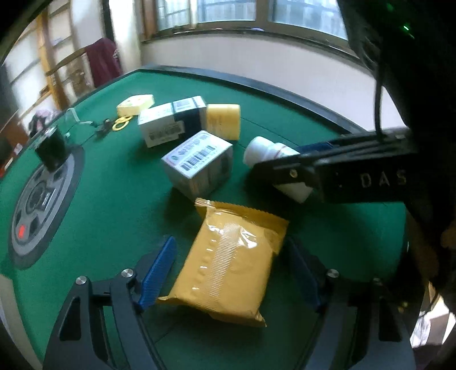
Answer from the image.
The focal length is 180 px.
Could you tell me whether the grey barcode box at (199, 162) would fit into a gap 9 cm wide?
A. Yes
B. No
A
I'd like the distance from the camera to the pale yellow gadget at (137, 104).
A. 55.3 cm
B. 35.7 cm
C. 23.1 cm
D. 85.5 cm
C
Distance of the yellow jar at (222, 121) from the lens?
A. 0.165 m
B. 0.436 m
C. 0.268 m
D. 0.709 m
A
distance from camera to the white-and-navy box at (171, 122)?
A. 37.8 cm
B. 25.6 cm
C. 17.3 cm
C
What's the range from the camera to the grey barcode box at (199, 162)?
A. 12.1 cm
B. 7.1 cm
A
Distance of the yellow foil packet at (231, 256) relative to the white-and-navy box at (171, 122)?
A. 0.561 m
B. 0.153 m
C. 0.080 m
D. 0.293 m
B
